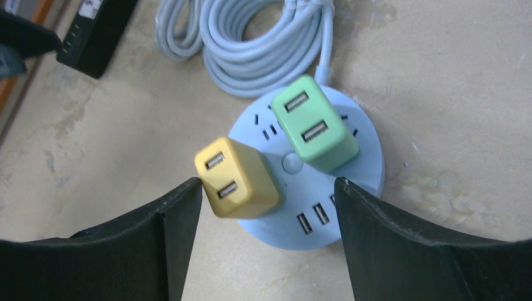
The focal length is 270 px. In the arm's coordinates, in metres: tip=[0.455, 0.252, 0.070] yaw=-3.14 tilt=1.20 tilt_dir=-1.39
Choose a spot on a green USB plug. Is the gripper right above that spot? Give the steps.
Green USB plug: at (324, 142)
Spot straight below the gripper: (268, 182)
Error right in the image ≈ 0.036 m
Error up in the image ≈ 0.013 m
Image right, in the arm's axes = (cos(yaw), sin(yaw)) = (cos(-3.14), sin(-3.14)) = (-1.000, -0.002)
Image up, in the arm's axes = (-sin(yaw), cos(yaw)) = (0.002, -1.000)
Move = error right · image right + error up · image up = 0.036 · (-1.000, -0.002) + 0.013 · (0.002, -1.000) = (-0.036, -0.013) m
New position = tip + move = (0.455, 0.252) + (-0.036, -0.013) = (0.419, 0.239) m
Length of the move = √((-0.036)² + (-0.013)²) = 0.038 m
Lined up (within 0.02 m)? 0.038 ≥ 0.02, so no
